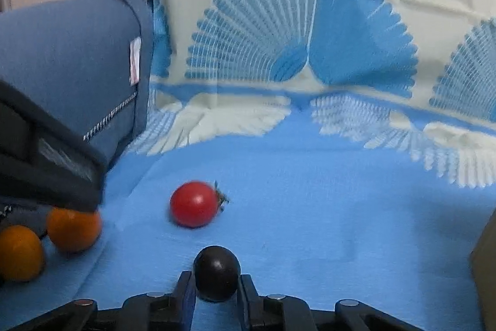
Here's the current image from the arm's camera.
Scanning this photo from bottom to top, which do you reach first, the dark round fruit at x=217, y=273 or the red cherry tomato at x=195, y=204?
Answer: the dark round fruit
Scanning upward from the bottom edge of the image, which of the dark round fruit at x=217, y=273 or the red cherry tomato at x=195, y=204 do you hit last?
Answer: the red cherry tomato
